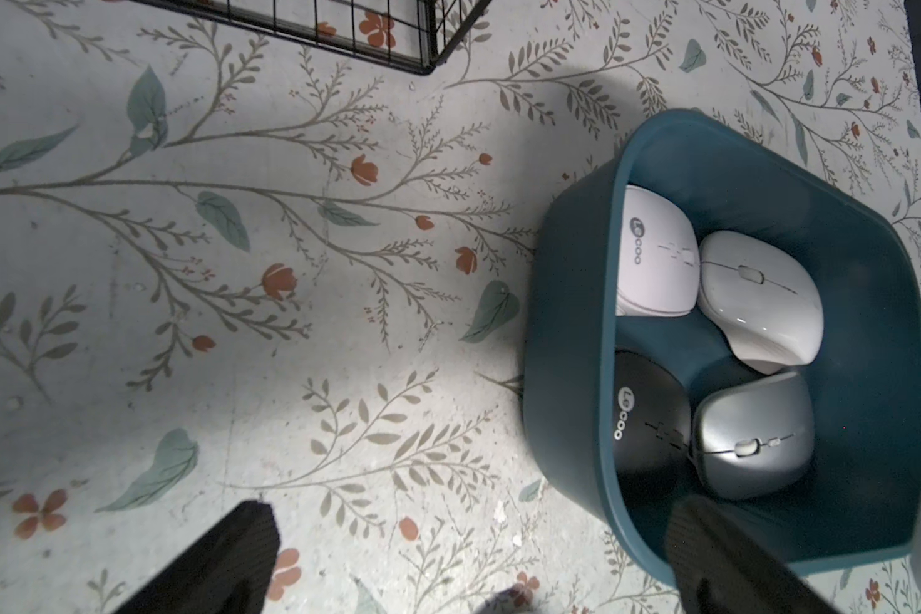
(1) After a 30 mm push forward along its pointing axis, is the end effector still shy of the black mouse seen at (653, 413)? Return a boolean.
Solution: True
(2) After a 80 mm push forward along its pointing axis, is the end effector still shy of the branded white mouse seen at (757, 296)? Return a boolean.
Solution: True
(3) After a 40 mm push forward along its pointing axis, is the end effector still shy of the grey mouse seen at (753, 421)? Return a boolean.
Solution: True
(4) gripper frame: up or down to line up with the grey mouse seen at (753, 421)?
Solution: Down
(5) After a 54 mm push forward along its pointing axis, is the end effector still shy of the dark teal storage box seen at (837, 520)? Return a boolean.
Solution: True
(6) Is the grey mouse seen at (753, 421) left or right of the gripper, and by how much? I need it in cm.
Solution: Right by 15.3 cm
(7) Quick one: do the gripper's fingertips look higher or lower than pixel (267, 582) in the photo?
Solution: Higher
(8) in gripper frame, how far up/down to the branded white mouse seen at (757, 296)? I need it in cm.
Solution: Down by 2.5 cm
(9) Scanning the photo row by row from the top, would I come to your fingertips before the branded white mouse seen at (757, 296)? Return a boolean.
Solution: False
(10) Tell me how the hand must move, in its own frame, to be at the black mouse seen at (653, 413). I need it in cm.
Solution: Right by 8.3 cm / down by 4.4 cm / forward by 7.8 cm
